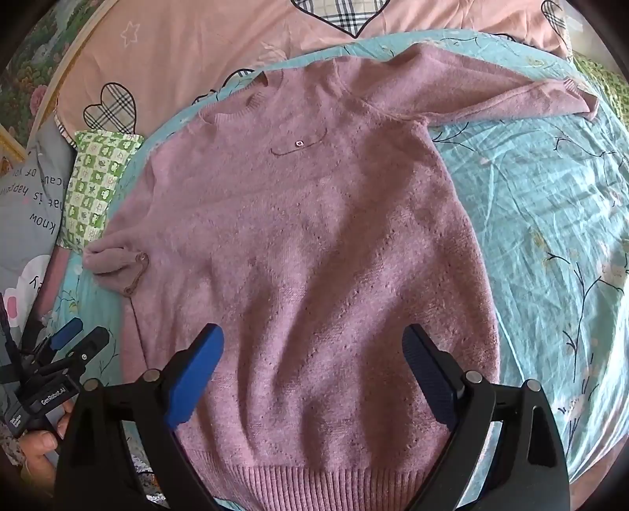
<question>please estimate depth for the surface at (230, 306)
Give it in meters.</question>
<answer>0.219 m</answer>
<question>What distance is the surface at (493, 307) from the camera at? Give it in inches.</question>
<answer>4.8 in</answer>
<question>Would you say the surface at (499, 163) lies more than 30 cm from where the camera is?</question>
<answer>no</answer>
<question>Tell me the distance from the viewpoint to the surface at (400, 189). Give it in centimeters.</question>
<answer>19.3 cm</answer>
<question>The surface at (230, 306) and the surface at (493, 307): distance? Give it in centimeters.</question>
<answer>21.8 cm</answer>
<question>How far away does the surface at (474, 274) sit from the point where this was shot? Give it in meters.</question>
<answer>0.137 m</answer>
